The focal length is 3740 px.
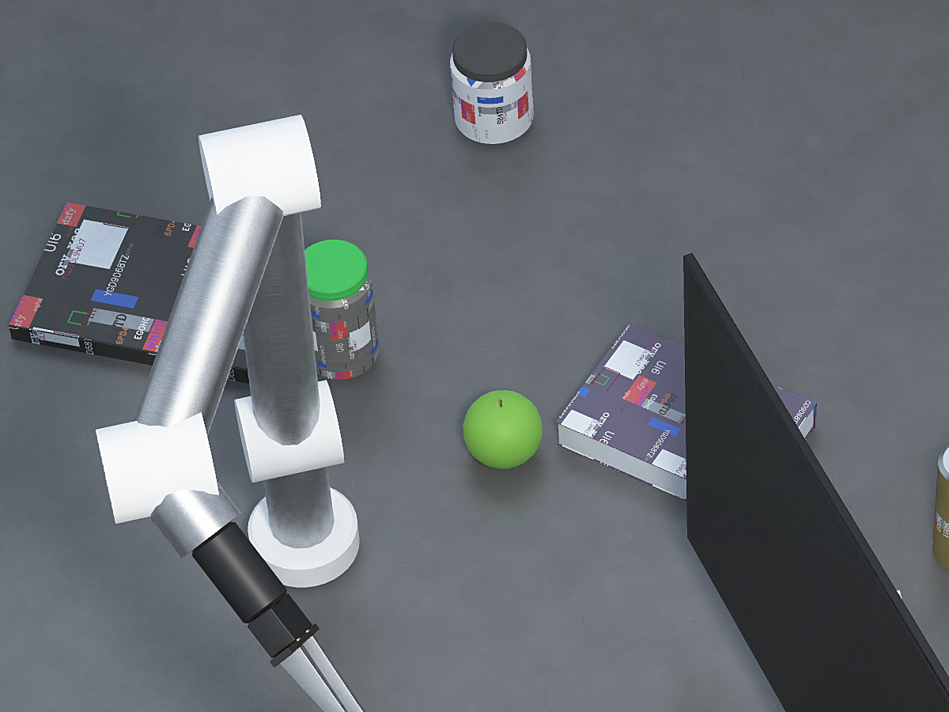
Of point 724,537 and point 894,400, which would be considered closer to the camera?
point 724,537

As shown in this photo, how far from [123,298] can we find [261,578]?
78.1 centimetres

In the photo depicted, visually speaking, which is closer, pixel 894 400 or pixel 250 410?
pixel 250 410

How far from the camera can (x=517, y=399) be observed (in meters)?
3.501

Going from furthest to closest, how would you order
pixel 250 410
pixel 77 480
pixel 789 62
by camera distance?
1. pixel 789 62
2. pixel 77 480
3. pixel 250 410

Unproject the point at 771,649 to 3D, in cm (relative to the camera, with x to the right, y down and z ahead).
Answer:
(25.3, 24.9, 318.6)

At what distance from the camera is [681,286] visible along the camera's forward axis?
3666mm

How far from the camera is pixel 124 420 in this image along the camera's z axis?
359.3 centimetres

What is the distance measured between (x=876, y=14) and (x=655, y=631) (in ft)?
2.702

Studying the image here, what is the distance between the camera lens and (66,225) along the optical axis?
3.733 metres

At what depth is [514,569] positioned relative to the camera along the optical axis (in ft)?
11.327

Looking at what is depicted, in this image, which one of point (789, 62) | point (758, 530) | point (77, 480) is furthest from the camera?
point (789, 62)

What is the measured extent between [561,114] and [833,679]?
37.97 inches

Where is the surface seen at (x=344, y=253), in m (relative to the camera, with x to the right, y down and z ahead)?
(-0.123, -0.097, 3.542)

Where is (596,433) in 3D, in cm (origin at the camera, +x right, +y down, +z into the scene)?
(11.5, 7.3, 350.9)

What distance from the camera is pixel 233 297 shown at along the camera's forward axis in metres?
2.963

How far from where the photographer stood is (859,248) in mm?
3687

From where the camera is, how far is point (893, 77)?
383.6cm

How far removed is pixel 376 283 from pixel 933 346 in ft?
1.801

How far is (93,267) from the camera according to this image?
3.695 metres

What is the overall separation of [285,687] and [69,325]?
48.0 centimetres

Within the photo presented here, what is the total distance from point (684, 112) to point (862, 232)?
243mm

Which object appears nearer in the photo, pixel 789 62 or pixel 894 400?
pixel 894 400
